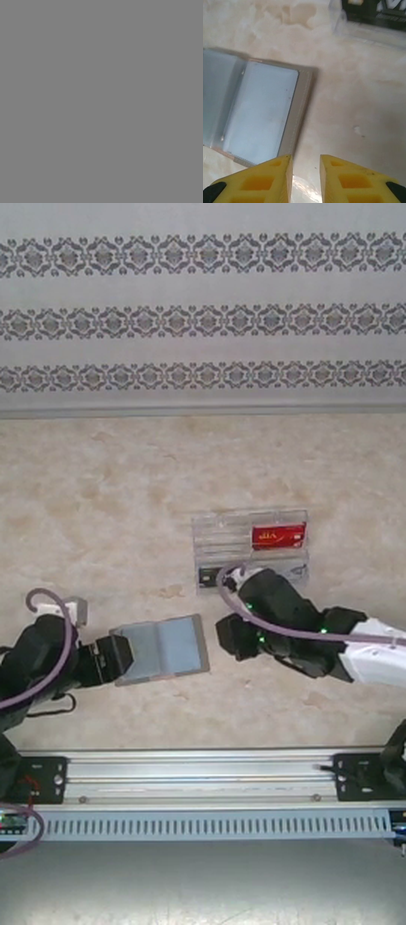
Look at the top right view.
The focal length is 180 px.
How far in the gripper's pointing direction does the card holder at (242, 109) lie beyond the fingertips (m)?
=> About 0.084 m.
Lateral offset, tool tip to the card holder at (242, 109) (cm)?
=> From here, 6.2 cm left.
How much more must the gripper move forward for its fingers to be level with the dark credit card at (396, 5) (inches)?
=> Estimated 2.7 in.
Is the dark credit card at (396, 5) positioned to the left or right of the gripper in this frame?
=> For the dark credit card at (396, 5), it's right.
